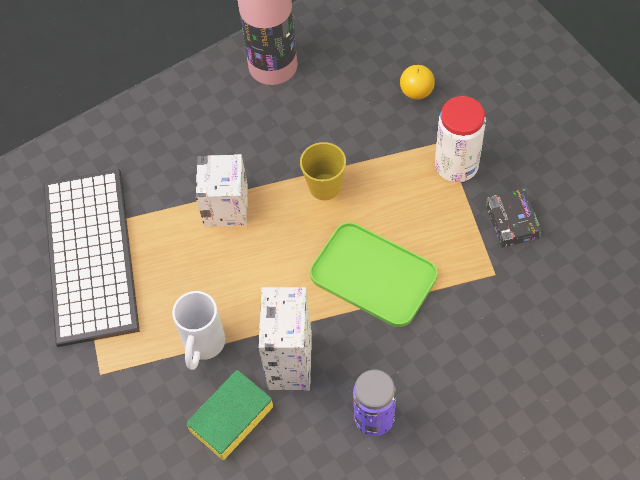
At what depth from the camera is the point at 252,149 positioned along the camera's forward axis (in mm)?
1862

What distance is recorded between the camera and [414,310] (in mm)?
1700

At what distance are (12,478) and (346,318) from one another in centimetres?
55.5

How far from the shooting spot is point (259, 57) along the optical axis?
6.110ft

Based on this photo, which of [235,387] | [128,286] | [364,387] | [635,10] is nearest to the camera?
[364,387]

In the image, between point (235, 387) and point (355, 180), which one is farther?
point (355, 180)

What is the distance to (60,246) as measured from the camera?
1765 millimetres

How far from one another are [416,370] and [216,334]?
0.309m

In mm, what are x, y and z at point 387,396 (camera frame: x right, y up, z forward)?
(94, -217, 1506)

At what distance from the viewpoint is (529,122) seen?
186.5cm

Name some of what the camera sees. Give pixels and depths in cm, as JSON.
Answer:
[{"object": "box", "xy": [285, 338], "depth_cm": 151.0}, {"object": "jar", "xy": [374, 402], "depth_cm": 150.3}]

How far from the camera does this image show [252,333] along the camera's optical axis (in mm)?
1696

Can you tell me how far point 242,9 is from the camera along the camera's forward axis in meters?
1.774

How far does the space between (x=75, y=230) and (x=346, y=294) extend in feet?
1.506

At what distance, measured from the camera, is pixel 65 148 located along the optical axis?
188.0 cm

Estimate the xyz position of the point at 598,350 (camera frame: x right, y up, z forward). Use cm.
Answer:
(42.6, -16.9, 166.1)

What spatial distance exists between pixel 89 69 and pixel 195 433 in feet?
5.415

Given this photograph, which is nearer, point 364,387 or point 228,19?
point 364,387
